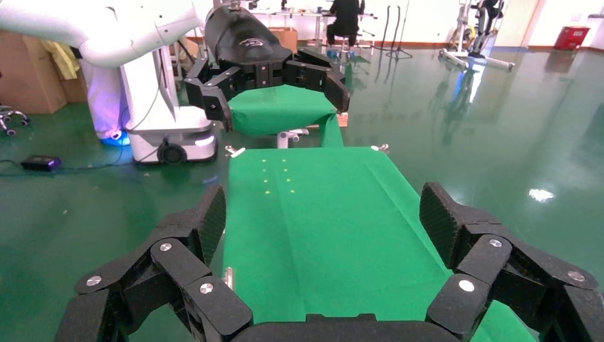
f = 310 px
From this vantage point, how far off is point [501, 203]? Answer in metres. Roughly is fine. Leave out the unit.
1.7
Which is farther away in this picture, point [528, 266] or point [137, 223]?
point [137, 223]
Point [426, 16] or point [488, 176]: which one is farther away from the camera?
point [426, 16]
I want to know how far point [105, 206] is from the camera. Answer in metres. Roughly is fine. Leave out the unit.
1.5
